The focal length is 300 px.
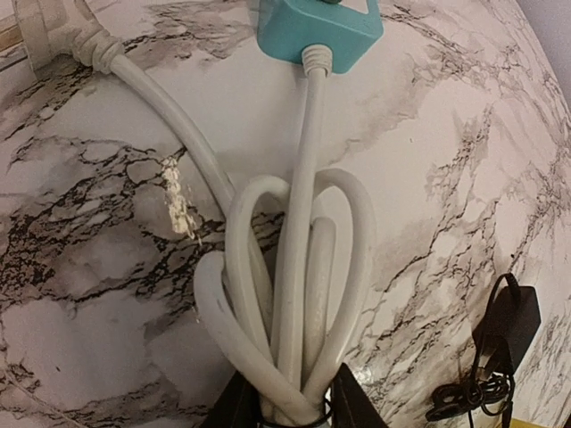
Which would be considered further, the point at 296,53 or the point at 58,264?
the point at 296,53

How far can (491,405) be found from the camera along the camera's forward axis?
0.516 ft

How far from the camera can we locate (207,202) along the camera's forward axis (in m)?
0.105

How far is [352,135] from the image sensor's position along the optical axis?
0.133m

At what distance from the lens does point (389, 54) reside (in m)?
0.154

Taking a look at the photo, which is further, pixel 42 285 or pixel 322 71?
pixel 322 71

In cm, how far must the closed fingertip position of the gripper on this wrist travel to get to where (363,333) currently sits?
4.3

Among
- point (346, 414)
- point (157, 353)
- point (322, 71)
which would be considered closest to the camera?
point (346, 414)

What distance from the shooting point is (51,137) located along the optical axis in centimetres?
8.4

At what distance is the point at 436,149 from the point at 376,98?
47 mm

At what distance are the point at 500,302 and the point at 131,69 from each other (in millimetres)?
233

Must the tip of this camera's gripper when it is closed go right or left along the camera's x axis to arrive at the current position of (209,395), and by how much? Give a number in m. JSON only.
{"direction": "left", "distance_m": 0.031}

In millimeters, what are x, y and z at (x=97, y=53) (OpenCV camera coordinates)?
(-74, -64, 86)

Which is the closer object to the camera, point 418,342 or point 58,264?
point 58,264

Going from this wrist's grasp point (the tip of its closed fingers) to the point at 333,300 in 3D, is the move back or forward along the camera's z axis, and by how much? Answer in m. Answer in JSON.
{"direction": "forward", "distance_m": 0.025}

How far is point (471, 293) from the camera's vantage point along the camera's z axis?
0.507ft

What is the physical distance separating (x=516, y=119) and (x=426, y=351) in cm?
22.9

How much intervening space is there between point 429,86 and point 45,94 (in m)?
0.203

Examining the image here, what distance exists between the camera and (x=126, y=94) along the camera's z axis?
97 mm

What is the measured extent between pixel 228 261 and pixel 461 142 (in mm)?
165

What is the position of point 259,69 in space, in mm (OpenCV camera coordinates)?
(-14, -66, 120)

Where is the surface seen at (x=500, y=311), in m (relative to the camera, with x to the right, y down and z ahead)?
(0.130, 0.057, 0.151)

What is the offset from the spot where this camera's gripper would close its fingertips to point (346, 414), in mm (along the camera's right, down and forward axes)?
(13, -4, -28)

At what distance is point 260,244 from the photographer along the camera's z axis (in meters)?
0.110

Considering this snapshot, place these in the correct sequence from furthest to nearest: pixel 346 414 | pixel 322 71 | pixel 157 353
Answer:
pixel 322 71, pixel 157 353, pixel 346 414

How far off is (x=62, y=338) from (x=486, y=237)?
0.225 m

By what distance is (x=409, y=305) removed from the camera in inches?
5.27
